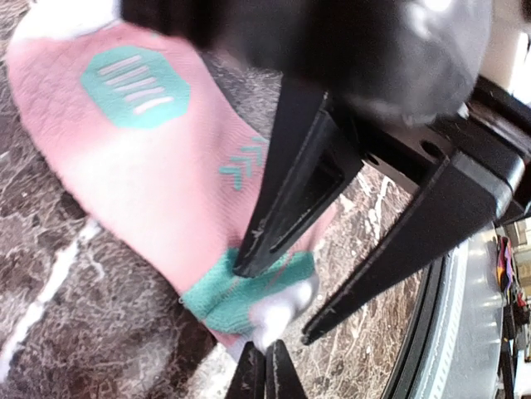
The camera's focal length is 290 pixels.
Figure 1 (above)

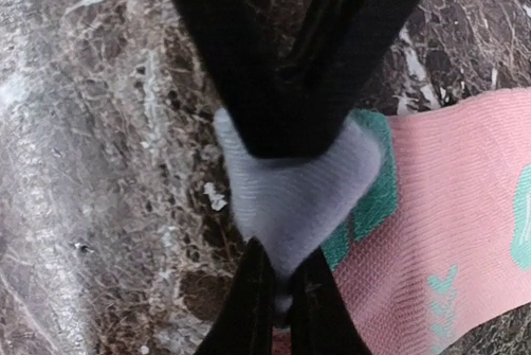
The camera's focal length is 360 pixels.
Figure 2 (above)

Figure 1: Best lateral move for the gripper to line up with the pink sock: left.
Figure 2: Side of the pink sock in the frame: right.
